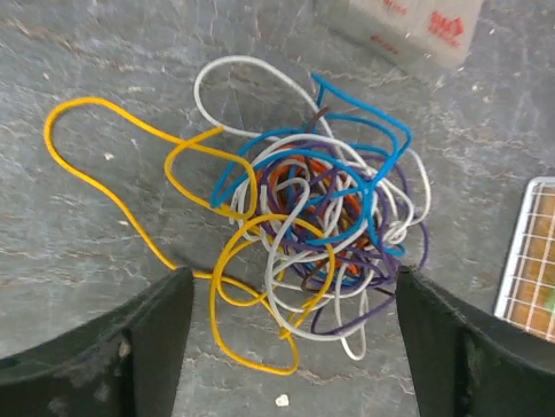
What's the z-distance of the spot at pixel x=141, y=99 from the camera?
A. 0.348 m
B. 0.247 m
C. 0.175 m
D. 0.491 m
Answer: C
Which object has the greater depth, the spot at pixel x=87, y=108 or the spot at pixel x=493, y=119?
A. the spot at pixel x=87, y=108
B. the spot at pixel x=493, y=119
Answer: B
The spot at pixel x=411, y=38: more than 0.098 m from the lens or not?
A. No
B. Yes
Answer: B
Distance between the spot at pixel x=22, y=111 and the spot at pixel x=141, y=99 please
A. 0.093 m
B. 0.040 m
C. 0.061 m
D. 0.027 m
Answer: B
